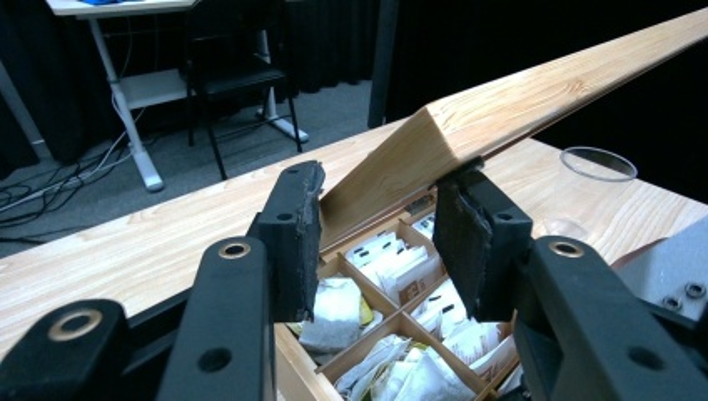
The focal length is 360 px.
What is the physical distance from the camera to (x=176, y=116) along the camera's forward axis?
211.3cm

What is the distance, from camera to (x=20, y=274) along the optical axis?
35.9cm

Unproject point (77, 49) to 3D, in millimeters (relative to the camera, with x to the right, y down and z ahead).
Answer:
(-1326, -727, 1723)

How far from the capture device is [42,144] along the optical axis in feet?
6.136

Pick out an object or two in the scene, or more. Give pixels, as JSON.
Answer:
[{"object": "lid", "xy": [501, 99]}]

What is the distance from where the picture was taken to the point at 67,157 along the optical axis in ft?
5.908

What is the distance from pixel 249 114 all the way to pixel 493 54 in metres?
1.683

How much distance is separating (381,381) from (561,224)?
0.310 m

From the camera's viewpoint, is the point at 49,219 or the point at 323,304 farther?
the point at 49,219

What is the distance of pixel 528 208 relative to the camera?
0.467 m

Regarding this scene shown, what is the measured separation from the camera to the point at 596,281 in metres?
0.064

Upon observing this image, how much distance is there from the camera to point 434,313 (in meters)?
0.243

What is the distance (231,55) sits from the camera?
75.67 inches

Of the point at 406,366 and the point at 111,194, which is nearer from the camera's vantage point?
the point at 406,366

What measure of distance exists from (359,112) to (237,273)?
244.8cm

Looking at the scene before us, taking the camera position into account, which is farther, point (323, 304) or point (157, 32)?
point (157, 32)

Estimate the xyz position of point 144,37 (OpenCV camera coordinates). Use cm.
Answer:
(-106.1, -82.6, 181.9)

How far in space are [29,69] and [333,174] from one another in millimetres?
1861
